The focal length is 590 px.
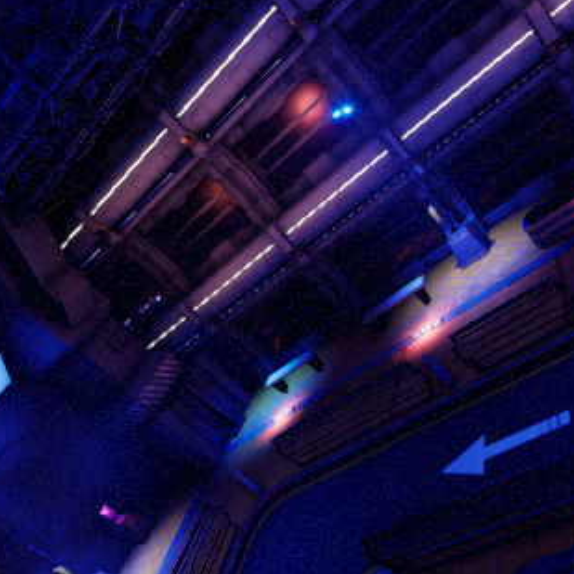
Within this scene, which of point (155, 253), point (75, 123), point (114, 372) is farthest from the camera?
point (155, 253)

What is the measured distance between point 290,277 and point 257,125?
5.32 m

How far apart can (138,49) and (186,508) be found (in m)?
14.1

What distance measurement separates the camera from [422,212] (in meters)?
20.0

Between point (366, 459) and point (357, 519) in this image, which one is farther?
point (366, 459)

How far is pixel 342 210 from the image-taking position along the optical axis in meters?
19.6

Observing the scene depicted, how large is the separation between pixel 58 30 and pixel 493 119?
1197 cm

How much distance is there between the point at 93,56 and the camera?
12.8m

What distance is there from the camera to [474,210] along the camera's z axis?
63.6ft

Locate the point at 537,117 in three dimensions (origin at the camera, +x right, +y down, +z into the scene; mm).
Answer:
(7474, -4864, 17701)

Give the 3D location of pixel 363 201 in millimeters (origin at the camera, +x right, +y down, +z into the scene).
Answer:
(2563, -2596, 19590)

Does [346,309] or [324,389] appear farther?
[346,309]

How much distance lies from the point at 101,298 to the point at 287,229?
7.65 metres

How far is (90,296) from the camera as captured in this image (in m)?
22.3

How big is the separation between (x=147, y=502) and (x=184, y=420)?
13.7 ft

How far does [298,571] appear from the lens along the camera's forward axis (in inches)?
509

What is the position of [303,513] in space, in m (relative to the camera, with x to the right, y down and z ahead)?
(0.46, 5.91, 14.73)

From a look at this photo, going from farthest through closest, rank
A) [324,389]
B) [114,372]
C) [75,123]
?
[114,372], [324,389], [75,123]

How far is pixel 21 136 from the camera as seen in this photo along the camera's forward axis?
13.3 meters

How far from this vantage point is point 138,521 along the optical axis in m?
21.2

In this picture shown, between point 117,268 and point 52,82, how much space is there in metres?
13.1

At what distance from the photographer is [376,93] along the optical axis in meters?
18.3
